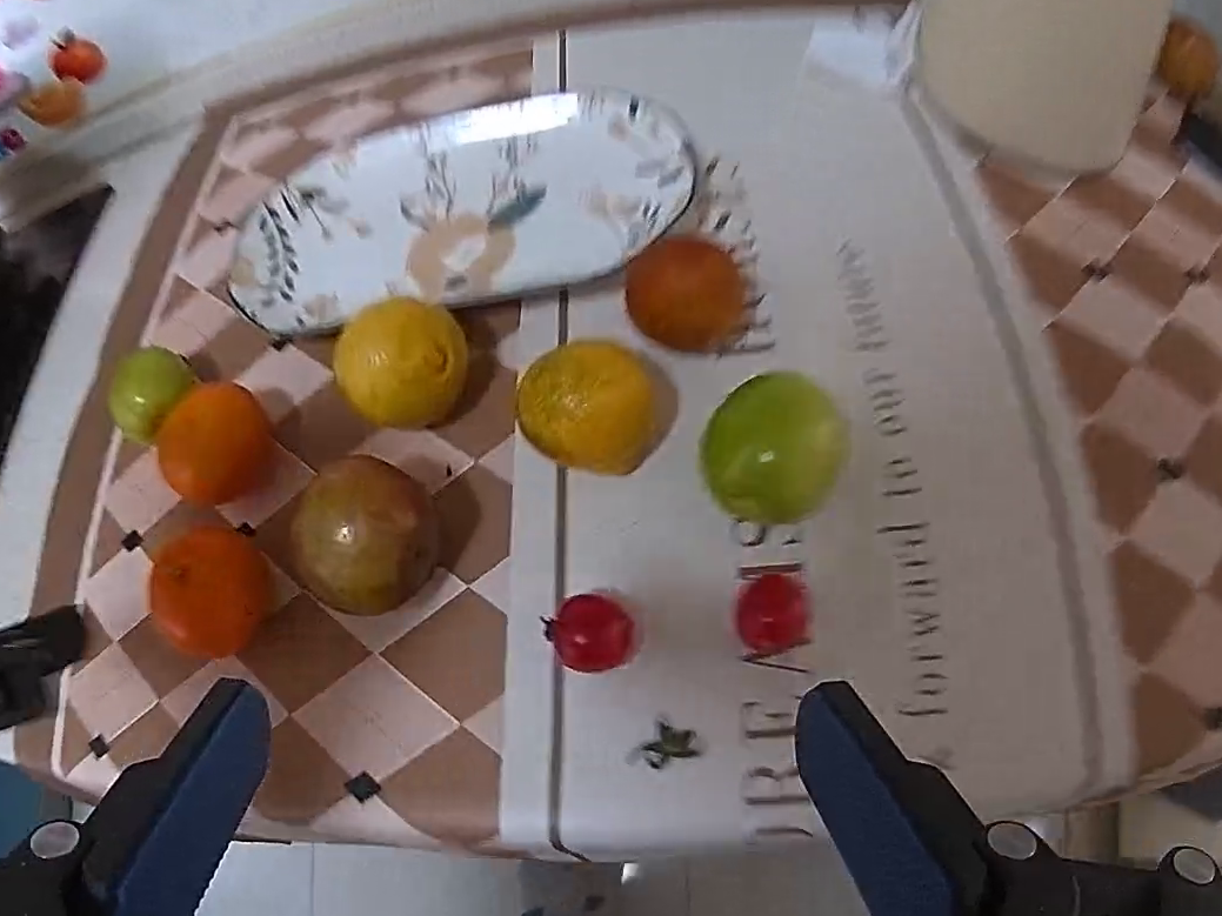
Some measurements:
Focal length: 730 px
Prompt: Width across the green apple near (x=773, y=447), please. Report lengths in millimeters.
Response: 56 millimeters

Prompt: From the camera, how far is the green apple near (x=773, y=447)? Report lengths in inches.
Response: 10.4 inches

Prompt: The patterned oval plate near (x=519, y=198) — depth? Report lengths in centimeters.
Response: 40.1 centimeters

